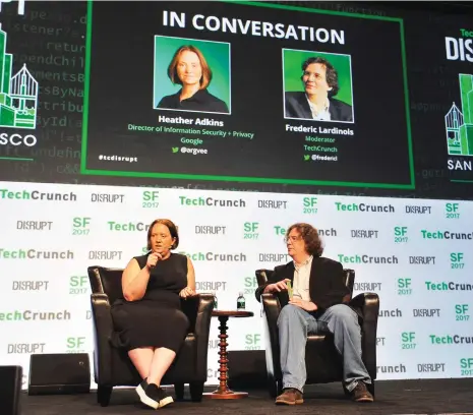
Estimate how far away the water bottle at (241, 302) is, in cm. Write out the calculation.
Endpoints: (241, 292), (241, 310)
Actual size ≈ 11.0 cm
Size in the image = 310 - 292 = 18 px
Focal length ≈ 620 px
Depth = focal length · actual size / size in the image = 620 · 11.0 / 18 = 378.9 cm
